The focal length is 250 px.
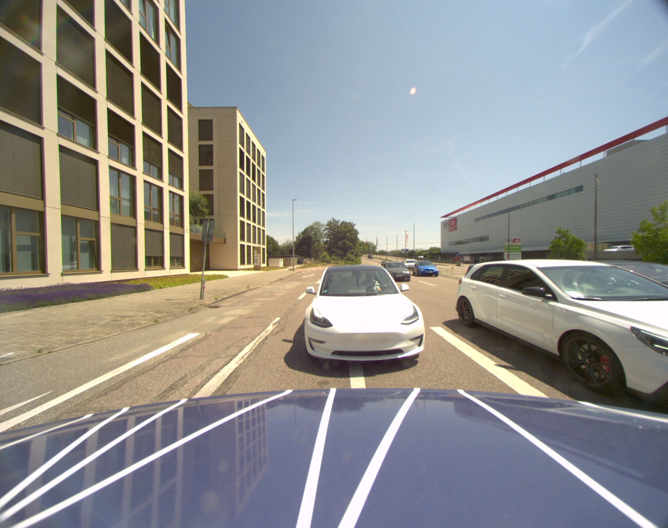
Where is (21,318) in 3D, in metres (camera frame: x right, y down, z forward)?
(-9.50, 1.65, 7.52)

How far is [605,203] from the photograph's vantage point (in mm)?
62453

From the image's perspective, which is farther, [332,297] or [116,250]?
[116,250]

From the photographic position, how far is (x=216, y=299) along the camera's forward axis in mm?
11178

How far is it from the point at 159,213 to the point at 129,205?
107 inches

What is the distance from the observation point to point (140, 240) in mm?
17571

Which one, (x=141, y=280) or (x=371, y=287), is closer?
(x=371, y=287)

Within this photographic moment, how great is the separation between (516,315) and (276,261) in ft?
174

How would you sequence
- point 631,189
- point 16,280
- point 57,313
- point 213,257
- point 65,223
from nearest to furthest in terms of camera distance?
point 57,313, point 16,280, point 65,223, point 213,257, point 631,189

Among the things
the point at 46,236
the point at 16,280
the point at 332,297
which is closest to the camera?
the point at 332,297

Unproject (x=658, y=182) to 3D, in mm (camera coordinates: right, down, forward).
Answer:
(67565, -16873, 51835)

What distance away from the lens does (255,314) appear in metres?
8.38

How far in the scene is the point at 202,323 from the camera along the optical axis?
288 inches

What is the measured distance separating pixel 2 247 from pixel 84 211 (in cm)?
370

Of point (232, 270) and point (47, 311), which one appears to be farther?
point (232, 270)

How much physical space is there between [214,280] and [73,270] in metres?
7.82

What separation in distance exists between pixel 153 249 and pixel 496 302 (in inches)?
877

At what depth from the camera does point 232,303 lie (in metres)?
10.9

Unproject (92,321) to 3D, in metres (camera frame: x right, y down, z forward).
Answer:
(-7.20, 1.71, 7.36)

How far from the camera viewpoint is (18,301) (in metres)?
8.29

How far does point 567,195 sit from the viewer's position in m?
73.2

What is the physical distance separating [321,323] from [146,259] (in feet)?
68.0

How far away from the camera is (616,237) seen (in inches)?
2357
